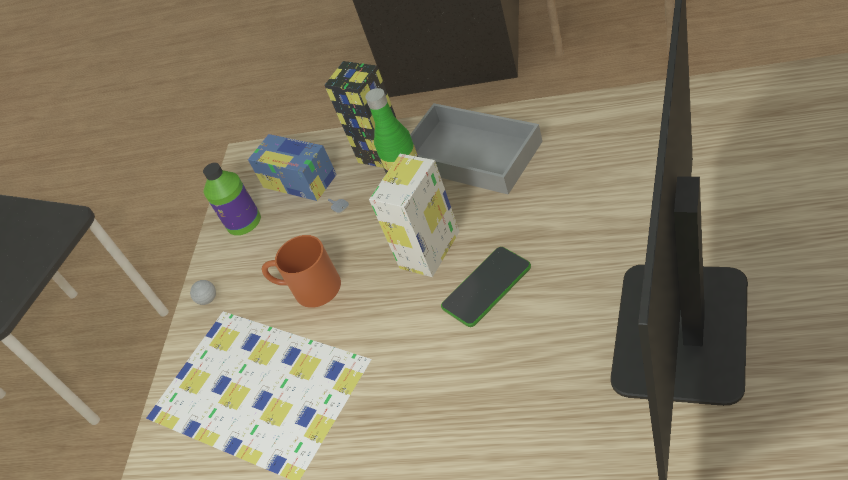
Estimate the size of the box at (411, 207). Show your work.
True size ≈ 18.7 cm
Endpoints: (395, 161), (435, 271)
Size in the image = √((435 - 395)² + (271 - 161)²) = 117 px
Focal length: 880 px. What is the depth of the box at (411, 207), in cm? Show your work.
Depth = focal length · true size / size in the image = 880 · 18.7 / 117 = 140.6 cm
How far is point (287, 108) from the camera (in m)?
3.21
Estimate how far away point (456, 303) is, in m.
1.33
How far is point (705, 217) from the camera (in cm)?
132.1
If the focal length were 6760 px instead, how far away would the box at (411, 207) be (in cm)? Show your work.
Depth = focal length · true size / size in the image = 6760 · 18.7 / 117 = 1080.4 cm
